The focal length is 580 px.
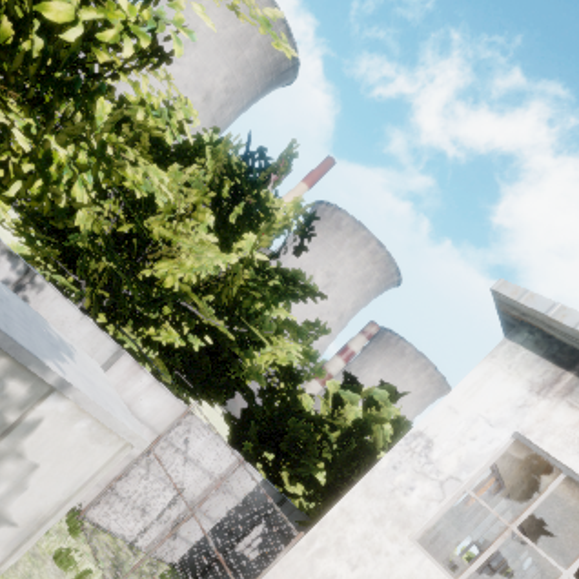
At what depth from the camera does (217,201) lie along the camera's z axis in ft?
45.5

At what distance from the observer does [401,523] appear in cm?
1076

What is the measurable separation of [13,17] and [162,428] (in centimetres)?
1205

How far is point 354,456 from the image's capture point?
18.8 m

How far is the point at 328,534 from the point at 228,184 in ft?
27.5

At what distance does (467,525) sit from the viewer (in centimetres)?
1494

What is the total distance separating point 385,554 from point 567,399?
4111 millimetres

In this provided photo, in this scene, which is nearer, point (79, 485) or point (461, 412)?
point (79, 485)

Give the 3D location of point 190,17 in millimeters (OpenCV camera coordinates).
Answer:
(-13749, -36824, 77064)

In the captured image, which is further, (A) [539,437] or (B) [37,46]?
(A) [539,437]

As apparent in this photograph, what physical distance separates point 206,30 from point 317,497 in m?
72.2

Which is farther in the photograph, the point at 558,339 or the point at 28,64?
the point at 558,339

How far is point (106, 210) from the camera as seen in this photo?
12748 millimetres

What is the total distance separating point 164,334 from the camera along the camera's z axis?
1305 centimetres

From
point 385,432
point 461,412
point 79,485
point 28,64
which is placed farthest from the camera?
point 385,432

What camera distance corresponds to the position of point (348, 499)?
37.1 feet

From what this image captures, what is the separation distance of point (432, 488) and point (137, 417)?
654cm

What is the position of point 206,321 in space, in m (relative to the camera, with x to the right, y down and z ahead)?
(-1.98, 0.73, 13.32)

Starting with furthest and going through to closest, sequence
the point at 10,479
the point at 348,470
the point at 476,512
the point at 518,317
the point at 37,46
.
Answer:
the point at 348,470 > the point at 476,512 > the point at 518,317 > the point at 10,479 > the point at 37,46

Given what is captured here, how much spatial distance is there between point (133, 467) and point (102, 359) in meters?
3.47

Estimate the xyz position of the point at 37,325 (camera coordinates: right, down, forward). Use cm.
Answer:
(-374, 52, 809)

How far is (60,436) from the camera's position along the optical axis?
7.54 meters

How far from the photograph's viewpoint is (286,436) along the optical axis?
18811 millimetres
